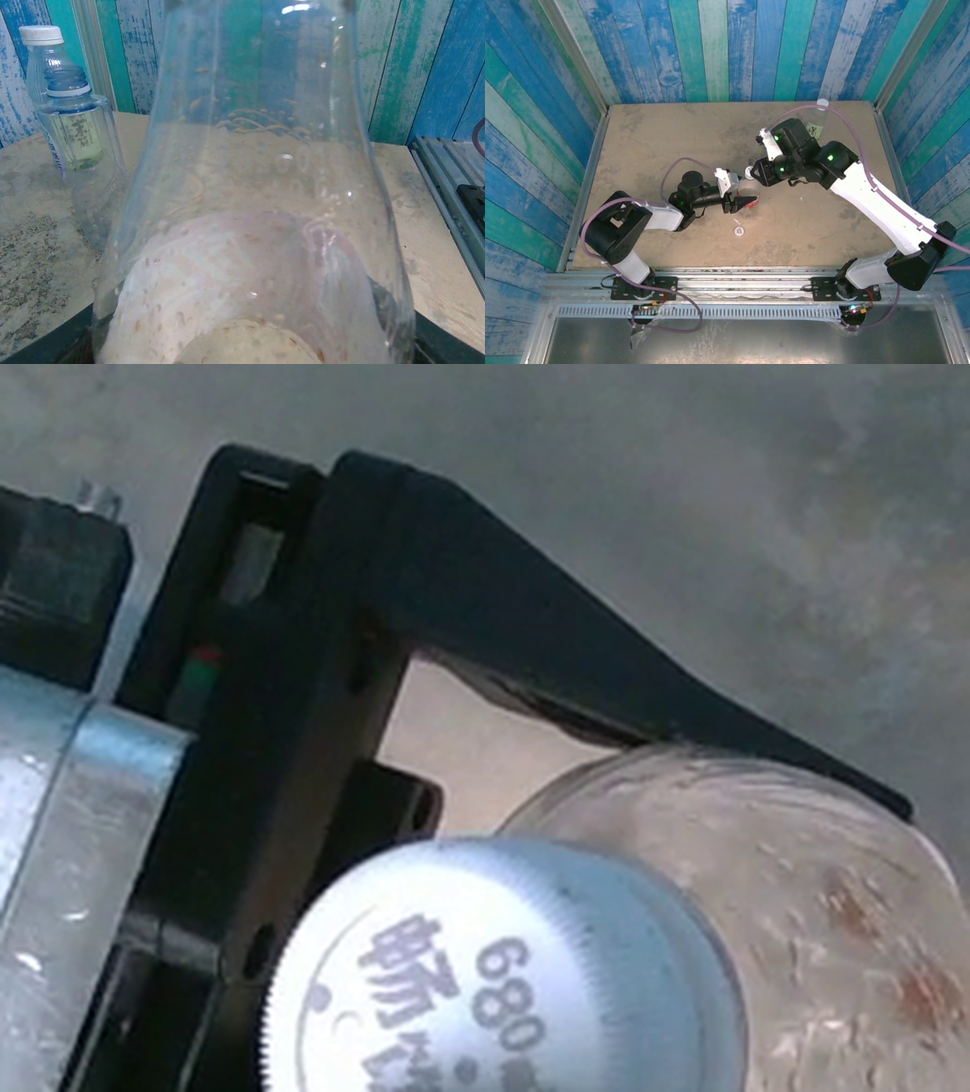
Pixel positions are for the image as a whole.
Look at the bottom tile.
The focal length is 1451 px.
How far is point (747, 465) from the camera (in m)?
0.377
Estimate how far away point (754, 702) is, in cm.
36.6
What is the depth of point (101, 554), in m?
0.135
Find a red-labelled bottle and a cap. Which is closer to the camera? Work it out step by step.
Red-labelled bottle: at (838, 935), depth ~ 18.2 cm
Cap: at (499, 1064), depth ~ 9.8 cm
Comparison: 9.8 < 18.2
Answer: cap
